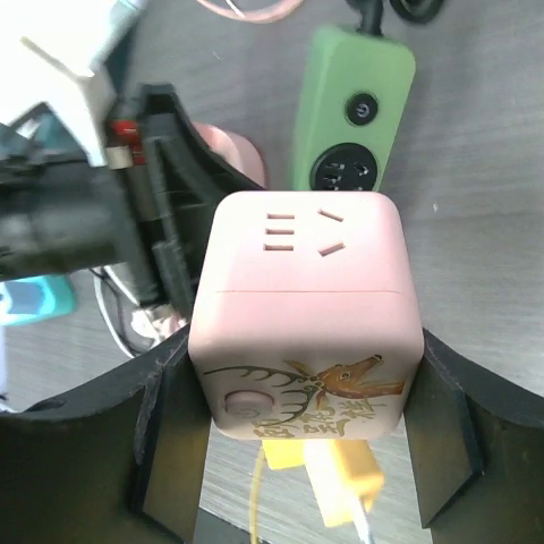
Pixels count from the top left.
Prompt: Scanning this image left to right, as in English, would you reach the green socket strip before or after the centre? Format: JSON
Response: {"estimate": "after"}

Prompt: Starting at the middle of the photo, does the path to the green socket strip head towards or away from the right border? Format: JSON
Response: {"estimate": "towards"}

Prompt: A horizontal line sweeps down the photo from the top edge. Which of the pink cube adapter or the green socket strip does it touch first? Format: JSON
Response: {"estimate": "the green socket strip"}

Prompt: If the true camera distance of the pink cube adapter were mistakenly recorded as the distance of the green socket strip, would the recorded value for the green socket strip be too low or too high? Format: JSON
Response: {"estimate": "too low"}

